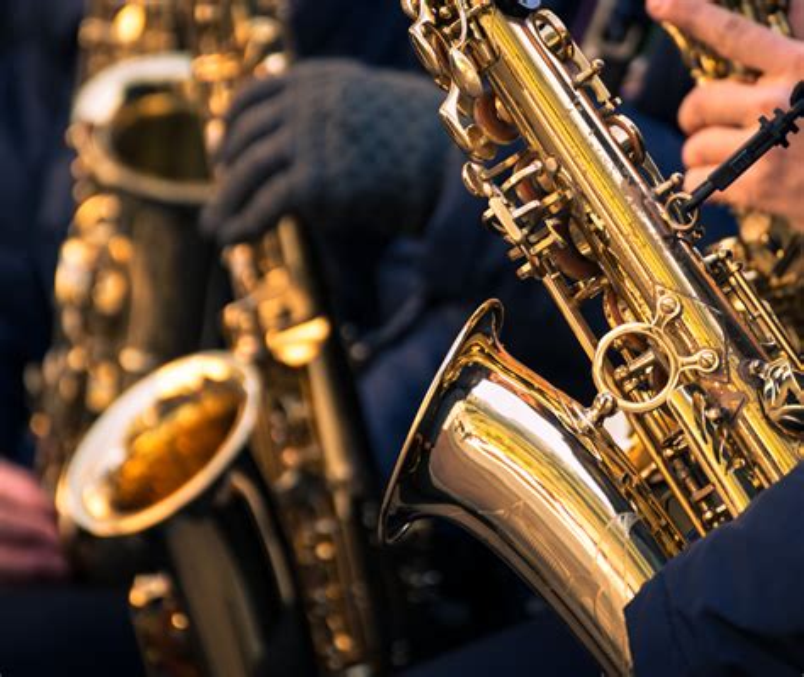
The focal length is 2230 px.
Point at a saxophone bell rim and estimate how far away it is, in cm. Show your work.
Location: (414, 436)
Edge pixels: (380, 542), (489, 299)
Size in pixels = √((489 − 380)² + (542 − 299)²) = 266 px
Physical size ≈ 12.2 cm
Depth = focal length × physical size / size in pixels = 2230 × 12.2 / 266 = 102.3 cm
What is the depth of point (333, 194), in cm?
130.9
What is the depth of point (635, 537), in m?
0.97
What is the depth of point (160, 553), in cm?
132.0
